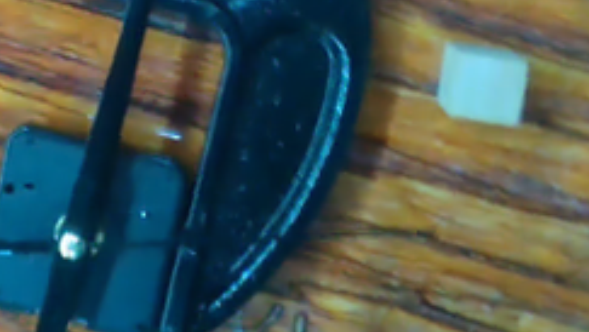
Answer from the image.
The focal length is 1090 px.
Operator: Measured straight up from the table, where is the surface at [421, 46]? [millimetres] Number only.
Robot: 0
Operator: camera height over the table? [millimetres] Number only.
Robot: 326
